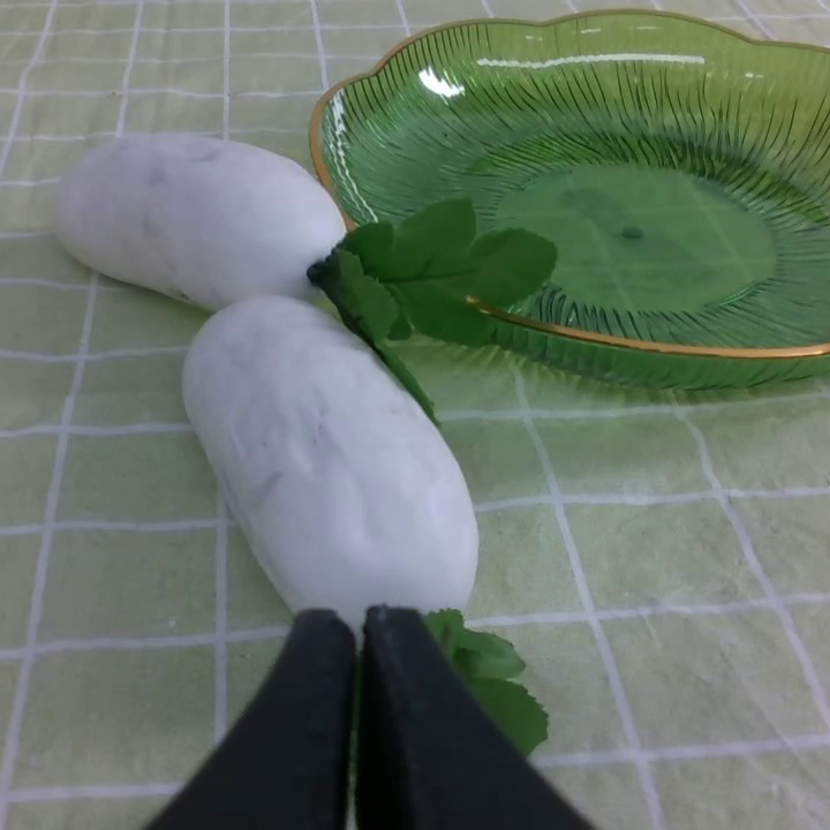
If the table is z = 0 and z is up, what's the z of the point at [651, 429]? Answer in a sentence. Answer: Its height is 0.0 centimetres.
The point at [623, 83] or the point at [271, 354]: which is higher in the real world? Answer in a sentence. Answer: It's the point at [271, 354].
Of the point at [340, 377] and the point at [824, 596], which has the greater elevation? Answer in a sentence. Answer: The point at [340, 377] is higher.
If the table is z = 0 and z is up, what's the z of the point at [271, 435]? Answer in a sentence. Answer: Its height is 4.6 centimetres.
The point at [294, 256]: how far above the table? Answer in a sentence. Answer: Its height is 4.4 centimetres.
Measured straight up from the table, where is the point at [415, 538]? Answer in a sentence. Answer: Its height is 4.1 centimetres.
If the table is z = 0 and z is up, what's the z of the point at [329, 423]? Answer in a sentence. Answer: It's 5.1 centimetres up.
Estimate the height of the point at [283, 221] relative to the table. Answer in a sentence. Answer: Its height is 5.0 centimetres.
